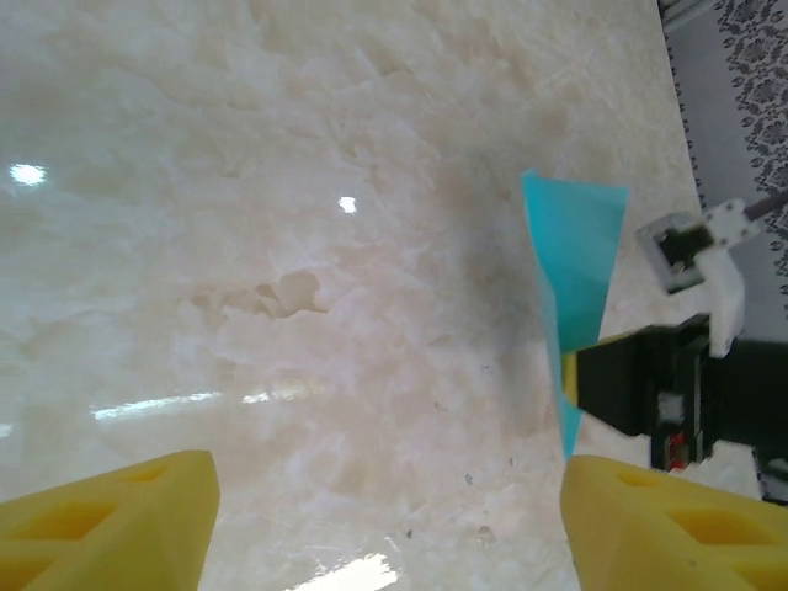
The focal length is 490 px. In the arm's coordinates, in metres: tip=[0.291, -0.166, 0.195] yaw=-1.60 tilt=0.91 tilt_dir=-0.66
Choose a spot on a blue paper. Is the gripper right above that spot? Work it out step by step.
Blue paper: pixel (562, 243)
Where the gripper would land: (167, 439)
Offset right in the image ~ 0.193 m
Offset up in the image ~ 0.115 m
Image right, in the arm's axes = (cos(yaw), sin(yaw)) = (cos(-1.60), sin(-1.60)) = (-0.029, -1.000)
Image up, in the arm's axes = (-sin(yaw), cos(yaw)) = (1.000, -0.029)
Move = offset right * image right + offset up * image up = 0.193 * (-0.029, -1.000) + 0.115 * (1.000, -0.029) = (0.109, -0.196) m
Goal = tip + move = (0.291, -0.166) + (0.109, -0.196) = (0.400, -0.362) m
Distance to move = sqrt(0.109**2 + (-0.196)**2) = 0.224 m
Lined up (within 0.02 m)? 0.224 >= 0.02, so no
